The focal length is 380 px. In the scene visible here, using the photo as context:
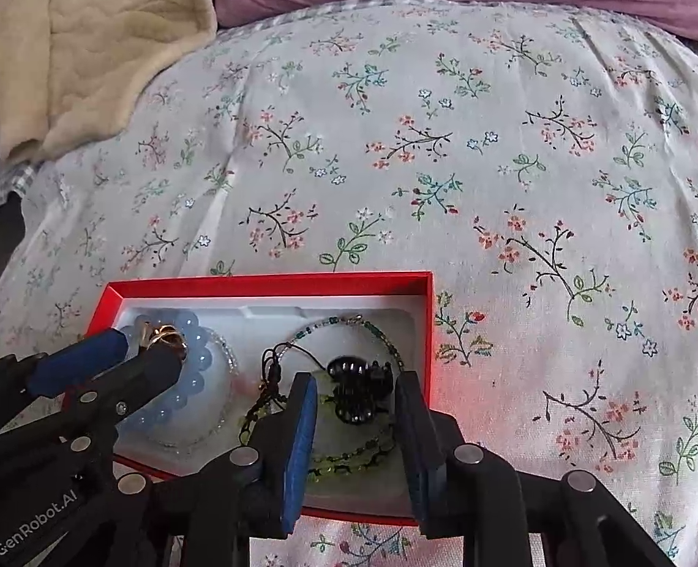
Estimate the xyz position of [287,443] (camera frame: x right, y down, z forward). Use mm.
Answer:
(-14, 36, 79)

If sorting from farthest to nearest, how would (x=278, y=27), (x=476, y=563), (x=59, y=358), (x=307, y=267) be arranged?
(x=278, y=27) → (x=307, y=267) → (x=59, y=358) → (x=476, y=563)

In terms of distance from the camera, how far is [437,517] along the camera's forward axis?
6.1cm

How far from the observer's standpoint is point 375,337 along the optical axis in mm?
153

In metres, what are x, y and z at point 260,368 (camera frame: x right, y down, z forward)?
(-0.039, 0.037, 0.160)

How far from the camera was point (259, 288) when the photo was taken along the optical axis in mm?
168

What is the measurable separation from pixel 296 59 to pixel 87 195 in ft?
1.04

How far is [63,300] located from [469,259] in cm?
33.8

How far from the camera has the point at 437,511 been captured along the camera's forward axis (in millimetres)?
61

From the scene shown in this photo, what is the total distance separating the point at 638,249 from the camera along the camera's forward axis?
170 mm

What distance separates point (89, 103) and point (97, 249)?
32.0 centimetres

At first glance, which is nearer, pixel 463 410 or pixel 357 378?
pixel 357 378

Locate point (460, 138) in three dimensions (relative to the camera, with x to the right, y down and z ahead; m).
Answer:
(0.078, -0.102, 0.244)

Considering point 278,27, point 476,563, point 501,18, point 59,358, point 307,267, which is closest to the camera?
point 476,563

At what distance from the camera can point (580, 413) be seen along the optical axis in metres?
0.14

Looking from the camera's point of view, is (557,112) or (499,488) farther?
(557,112)

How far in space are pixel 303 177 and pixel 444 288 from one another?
0.14 meters

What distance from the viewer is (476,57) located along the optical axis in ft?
0.84

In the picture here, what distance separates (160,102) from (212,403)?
1.256 ft

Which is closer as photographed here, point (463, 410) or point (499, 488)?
point (499, 488)

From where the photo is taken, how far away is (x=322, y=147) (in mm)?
274

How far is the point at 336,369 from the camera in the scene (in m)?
0.14

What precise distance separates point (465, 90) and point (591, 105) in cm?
10.1
